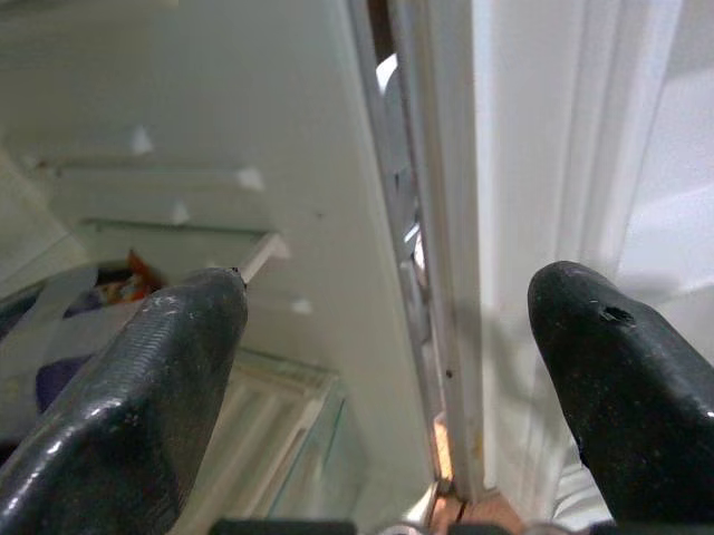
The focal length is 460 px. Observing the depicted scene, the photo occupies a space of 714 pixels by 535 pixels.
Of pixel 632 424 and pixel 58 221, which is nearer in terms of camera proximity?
pixel 632 424

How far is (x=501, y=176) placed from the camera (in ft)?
0.78

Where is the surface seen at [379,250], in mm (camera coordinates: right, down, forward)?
(14, -12, 322)

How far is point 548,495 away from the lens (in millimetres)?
410

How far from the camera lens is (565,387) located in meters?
0.09

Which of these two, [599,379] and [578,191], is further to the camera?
[578,191]

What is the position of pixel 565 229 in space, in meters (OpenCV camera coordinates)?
(0.101, -0.019, 0.224)

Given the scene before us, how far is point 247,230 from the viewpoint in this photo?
1.132 ft

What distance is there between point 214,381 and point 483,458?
0.49m

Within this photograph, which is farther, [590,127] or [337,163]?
[337,163]

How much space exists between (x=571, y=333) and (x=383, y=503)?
564mm

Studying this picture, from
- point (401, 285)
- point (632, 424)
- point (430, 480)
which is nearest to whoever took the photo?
point (632, 424)

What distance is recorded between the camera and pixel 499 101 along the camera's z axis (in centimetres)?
21.1

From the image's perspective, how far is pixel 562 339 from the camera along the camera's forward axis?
0.286 feet

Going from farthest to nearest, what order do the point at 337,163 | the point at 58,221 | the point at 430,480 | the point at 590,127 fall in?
the point at 430,480
the point at 58,221
the point at 337,163
the point at 590,127

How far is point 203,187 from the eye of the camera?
0.33 m

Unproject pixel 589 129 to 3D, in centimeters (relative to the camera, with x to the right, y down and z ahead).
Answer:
(9.1, -5.5, 18.0)

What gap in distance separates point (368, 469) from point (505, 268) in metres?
0.41

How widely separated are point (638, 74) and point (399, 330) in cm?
26.0

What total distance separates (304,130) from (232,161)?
0.06m

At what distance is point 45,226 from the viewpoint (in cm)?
42.3

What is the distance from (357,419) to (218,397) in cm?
44.4

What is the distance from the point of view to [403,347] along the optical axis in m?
0.39
